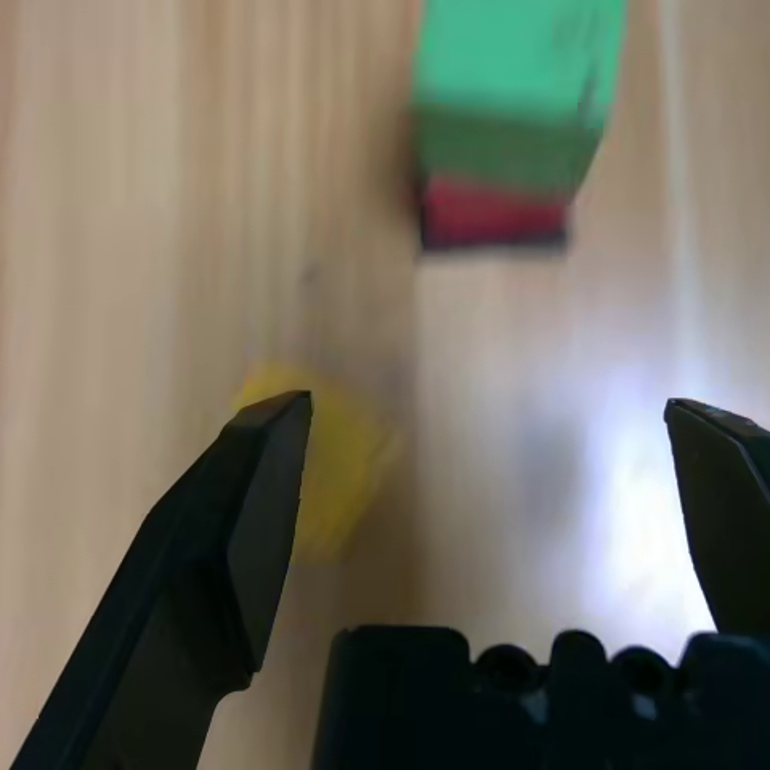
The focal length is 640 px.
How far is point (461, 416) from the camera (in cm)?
19.2
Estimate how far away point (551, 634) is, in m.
0.18
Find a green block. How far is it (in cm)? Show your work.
Position in the image: (515, 76)
Opposite edges: (415, 71), (612, 102)
Span in the image = √((612 - 415)² + (102 - 71)²) = 199 px
True span ≈ 3.8 cm
Distance = focal length × true span / span in the image = 640 × 3.8 / 199 = 12.2 cm
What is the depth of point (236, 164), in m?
0.20
